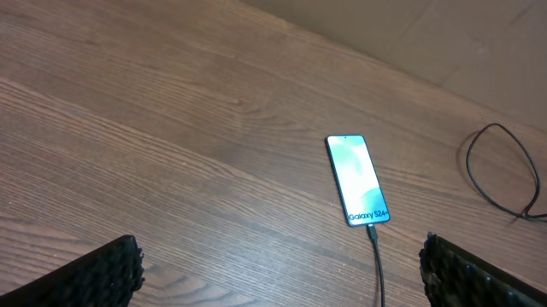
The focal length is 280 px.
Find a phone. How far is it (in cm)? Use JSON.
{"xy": [361, 194], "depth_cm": 44.8}
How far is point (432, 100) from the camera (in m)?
0.61
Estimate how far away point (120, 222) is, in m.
0.35
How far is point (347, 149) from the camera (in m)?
0.48
